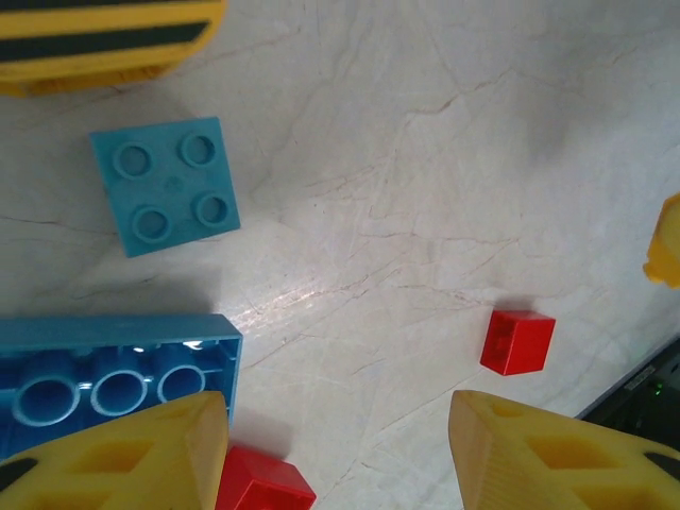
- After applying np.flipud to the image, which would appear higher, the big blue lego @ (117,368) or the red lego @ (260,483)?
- The red lego
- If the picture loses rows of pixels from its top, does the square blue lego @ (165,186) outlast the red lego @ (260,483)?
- No
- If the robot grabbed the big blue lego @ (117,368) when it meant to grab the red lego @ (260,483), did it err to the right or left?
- Left
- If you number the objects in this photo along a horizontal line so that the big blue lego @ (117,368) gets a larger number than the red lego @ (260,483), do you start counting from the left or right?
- Right
